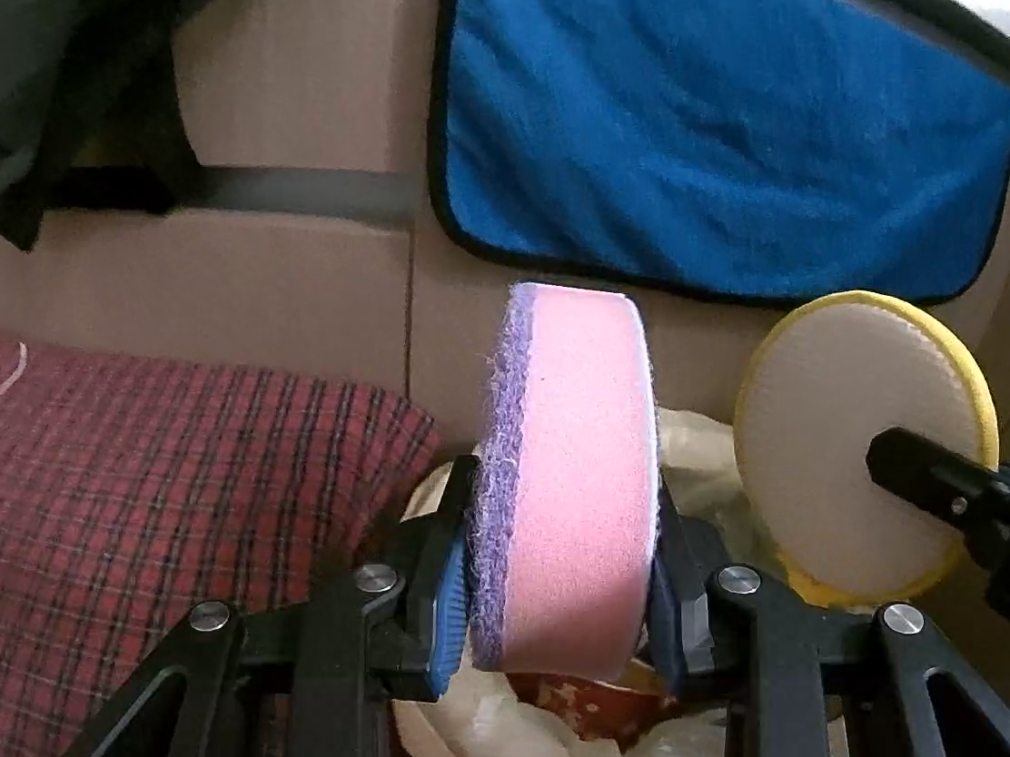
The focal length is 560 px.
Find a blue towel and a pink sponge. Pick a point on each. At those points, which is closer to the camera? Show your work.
Blue towel: at (717, 113), depth ≈ 24.0 cm
Pink sponge: at (567, 485), depth ≈ 8.8 cm
Compare the depths: 8.8 < 24.0
Closer to the camera: pink sponge
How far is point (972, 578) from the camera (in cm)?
30.9
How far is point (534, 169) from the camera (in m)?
0.241
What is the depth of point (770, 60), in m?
0.229
